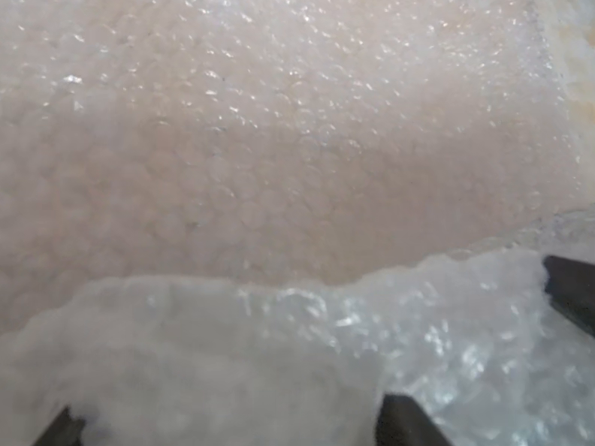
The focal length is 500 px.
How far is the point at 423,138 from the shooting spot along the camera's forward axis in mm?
229

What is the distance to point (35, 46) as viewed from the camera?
14.2 centimetres

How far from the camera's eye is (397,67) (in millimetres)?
228

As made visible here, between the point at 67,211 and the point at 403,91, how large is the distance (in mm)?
152

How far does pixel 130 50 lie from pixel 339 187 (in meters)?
0.091

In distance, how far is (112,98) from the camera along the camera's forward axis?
0.153 m

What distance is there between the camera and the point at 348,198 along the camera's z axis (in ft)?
0.655

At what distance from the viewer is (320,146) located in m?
0.196

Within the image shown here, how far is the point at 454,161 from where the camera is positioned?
238 mm

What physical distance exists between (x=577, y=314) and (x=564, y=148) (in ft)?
0.597

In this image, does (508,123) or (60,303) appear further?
(508,123)

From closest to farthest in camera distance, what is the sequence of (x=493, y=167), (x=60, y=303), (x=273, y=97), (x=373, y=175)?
(x=60, y=303) < (x=273, y=97) < (x=373, y=175) < (x=493, y=167)

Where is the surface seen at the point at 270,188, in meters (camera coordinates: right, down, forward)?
(-0.010, -0.012, 0.181)

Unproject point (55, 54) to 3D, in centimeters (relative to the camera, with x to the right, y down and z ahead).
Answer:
(-7.6, -4.9, 14.5)

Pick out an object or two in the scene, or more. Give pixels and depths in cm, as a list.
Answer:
- flat sheet (210,21): 17.8 cm

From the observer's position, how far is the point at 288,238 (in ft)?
0.596

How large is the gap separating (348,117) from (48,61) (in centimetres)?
11.6

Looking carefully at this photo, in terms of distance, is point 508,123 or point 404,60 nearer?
point 404,60
